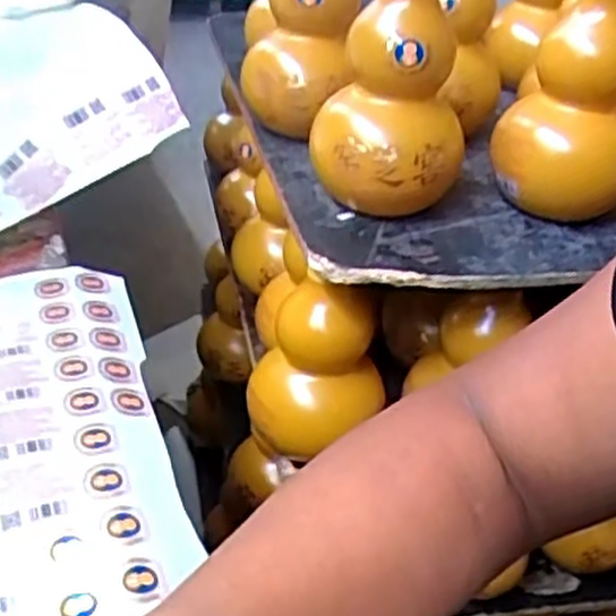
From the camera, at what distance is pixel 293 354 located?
1.972 ft

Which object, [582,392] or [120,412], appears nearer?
[582,392]

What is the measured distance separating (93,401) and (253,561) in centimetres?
25.4

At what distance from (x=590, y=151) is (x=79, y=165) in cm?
37.1

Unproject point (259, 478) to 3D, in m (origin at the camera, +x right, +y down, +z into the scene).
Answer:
(-0.046, 0.161, 0.799)

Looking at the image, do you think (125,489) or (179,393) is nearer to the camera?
(125,489)

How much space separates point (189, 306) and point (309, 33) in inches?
54.71

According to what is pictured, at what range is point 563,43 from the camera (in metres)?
0.55

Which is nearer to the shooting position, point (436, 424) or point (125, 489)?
point (436, 424)

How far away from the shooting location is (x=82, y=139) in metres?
0.64

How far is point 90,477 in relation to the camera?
1.507 feet

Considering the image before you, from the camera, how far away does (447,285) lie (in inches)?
20.78

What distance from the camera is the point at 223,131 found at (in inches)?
40.41

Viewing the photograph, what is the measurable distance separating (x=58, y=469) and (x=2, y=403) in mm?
68

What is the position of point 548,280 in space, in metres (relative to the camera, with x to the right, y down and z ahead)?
(0.153, -0.018, 0.539)

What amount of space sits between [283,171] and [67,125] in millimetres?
165

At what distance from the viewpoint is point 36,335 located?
0.57 meters

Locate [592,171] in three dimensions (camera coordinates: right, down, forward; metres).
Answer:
(0.195, -0.094, 0.583)

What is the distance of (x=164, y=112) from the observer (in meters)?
0.67

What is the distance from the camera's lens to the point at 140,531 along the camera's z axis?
430 mm

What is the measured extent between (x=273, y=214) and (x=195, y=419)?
0.50m

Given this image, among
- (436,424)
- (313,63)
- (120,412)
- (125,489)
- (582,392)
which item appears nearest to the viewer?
(582,392)

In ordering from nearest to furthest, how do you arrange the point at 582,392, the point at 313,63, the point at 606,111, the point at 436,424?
the point at 582,392
the point at 436,424
the point at 606,111
the point at 313,63
